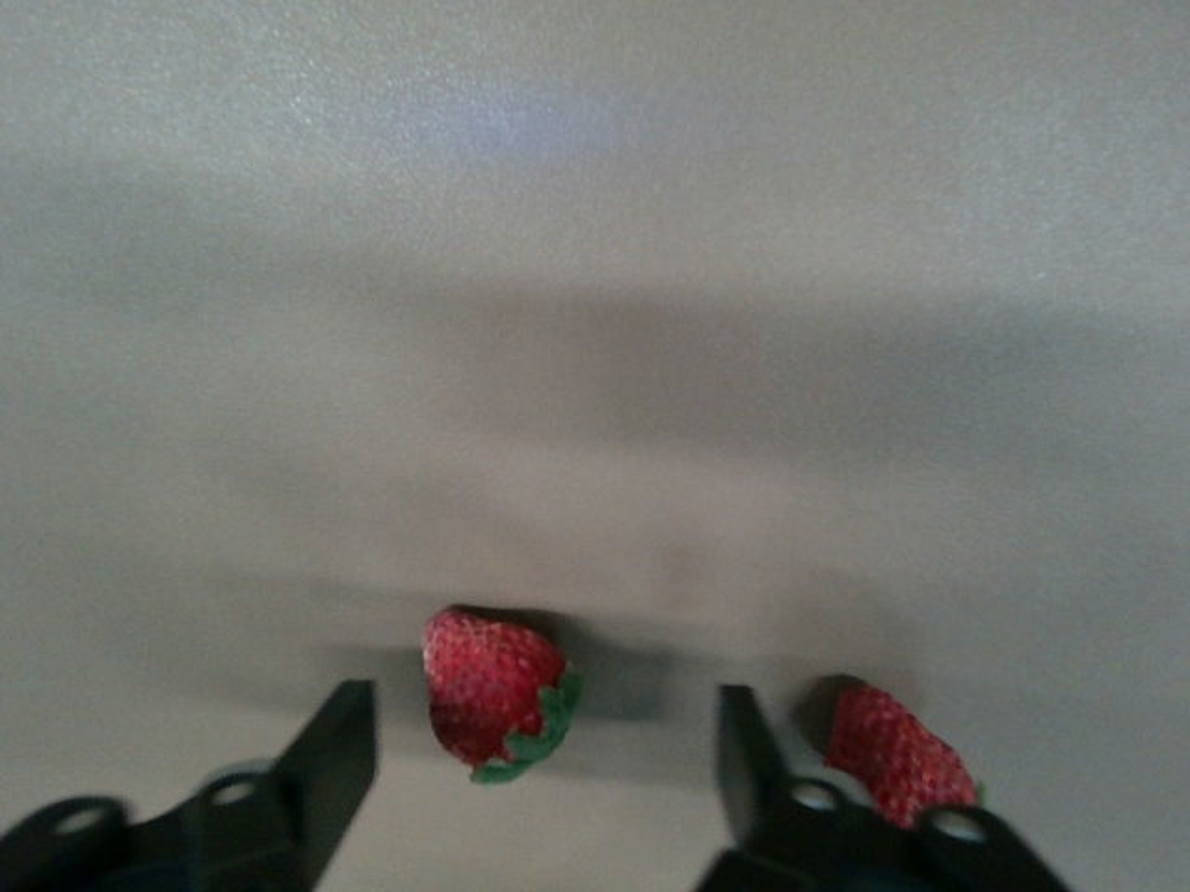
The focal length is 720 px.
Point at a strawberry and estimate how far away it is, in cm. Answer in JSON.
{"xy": [506, 688], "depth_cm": 14.6}
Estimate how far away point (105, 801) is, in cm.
10.8
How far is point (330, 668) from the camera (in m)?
0.168
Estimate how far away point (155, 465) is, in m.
0.154
